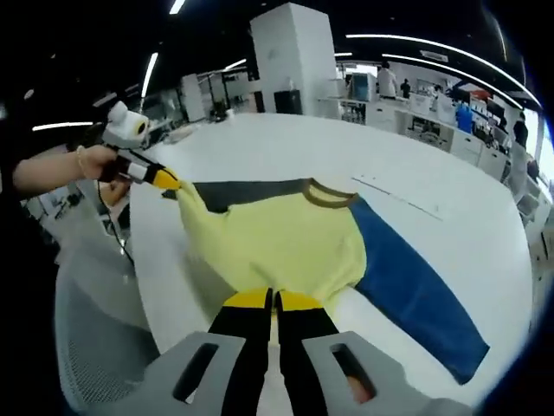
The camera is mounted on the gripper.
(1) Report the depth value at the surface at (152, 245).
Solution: roughly 14.3 in
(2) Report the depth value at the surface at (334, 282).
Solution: roughly 9.5 in
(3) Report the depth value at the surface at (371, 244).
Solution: roughly 11.3 in
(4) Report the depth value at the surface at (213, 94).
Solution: roughly 198.1 in
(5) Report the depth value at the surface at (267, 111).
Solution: roughly 124.6 in
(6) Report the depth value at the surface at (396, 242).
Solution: roughly 11.0 in
